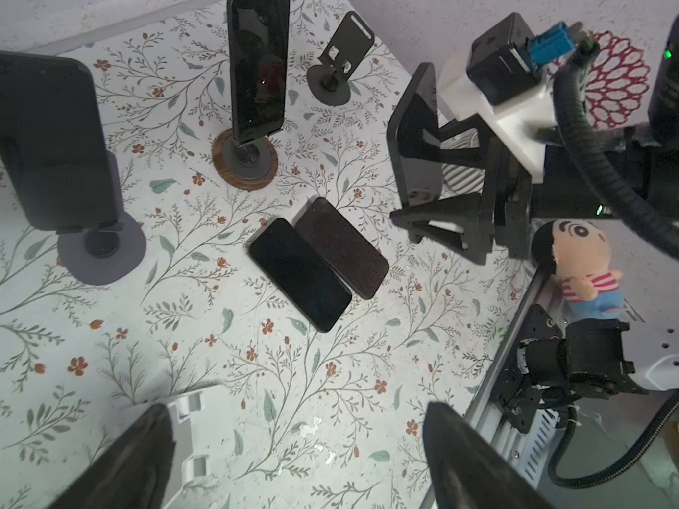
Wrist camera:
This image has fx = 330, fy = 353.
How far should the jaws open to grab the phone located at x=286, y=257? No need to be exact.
3 inches

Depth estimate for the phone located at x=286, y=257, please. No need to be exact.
17 inches

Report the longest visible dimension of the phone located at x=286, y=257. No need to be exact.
6 inches

